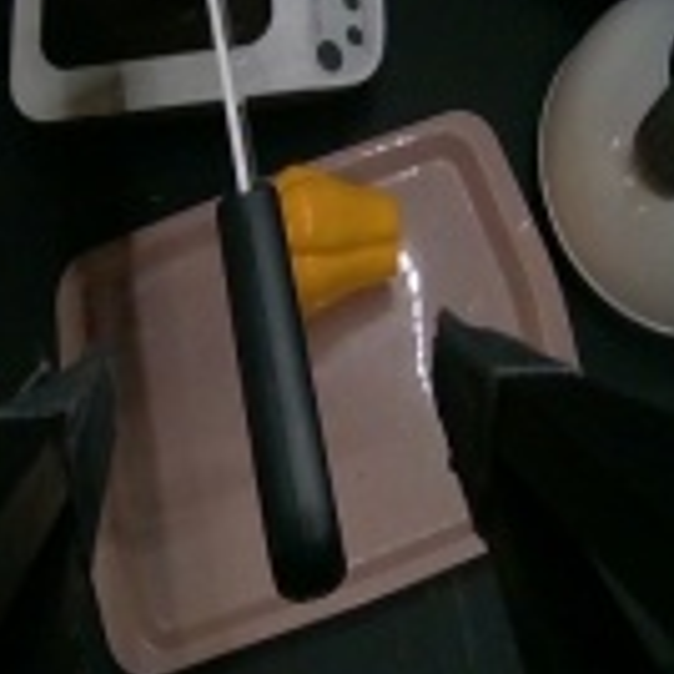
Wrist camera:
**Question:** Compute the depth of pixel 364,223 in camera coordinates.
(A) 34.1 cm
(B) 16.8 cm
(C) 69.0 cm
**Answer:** (A)

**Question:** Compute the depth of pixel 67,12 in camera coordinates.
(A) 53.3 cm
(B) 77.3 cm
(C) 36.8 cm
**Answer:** (C)

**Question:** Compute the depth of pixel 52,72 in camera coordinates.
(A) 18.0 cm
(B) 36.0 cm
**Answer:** (B)

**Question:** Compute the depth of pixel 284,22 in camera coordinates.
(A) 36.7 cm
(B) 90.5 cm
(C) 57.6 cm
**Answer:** (A)

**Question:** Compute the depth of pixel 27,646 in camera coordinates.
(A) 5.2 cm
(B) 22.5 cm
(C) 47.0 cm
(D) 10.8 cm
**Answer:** (D)

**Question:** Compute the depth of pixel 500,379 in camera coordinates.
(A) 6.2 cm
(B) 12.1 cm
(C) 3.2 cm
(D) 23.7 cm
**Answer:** (B)

